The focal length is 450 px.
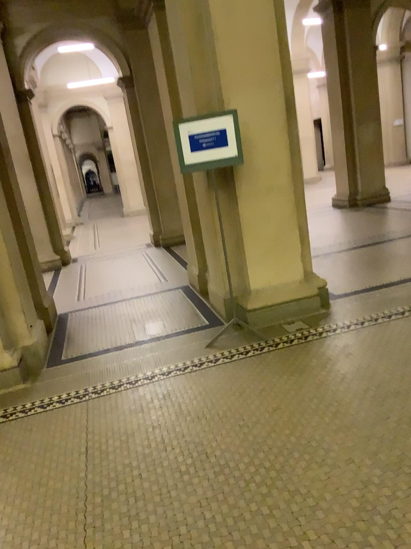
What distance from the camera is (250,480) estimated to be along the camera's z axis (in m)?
2.11

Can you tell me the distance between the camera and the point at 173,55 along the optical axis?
3998 millimetres

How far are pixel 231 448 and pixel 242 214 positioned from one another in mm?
2067

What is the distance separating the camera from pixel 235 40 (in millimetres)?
3598

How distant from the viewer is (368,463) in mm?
2100

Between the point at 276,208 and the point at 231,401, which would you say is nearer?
the point at 231,401

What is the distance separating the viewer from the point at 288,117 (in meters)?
3.89

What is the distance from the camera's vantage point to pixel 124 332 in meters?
4.30

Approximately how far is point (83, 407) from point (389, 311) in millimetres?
2534

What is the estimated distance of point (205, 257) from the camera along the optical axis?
14.7 ft

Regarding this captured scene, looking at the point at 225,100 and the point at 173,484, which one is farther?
the point at 225,100

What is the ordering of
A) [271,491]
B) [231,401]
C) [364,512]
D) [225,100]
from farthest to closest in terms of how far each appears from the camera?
1. [225,100]
2. [231,401]
3. [271,491]
4. [364,512]

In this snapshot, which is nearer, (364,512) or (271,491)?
(364,512)

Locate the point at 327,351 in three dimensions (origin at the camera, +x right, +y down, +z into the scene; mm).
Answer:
(889, 601, 3279)

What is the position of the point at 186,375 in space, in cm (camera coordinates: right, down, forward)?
(-13, 77, 328)

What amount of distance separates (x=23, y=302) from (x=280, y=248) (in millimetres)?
2285

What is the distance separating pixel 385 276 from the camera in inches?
182

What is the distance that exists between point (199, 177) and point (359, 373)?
79.7 inches

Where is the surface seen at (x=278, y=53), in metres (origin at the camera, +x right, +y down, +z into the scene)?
(0.62, -1.81, 3.83)

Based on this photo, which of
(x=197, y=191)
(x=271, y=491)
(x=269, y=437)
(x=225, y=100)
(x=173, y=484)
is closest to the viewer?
(x=271, y=491)

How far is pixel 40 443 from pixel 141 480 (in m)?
0.80

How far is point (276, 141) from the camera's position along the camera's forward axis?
3.81 metres

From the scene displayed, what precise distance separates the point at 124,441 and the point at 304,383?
3.81ft
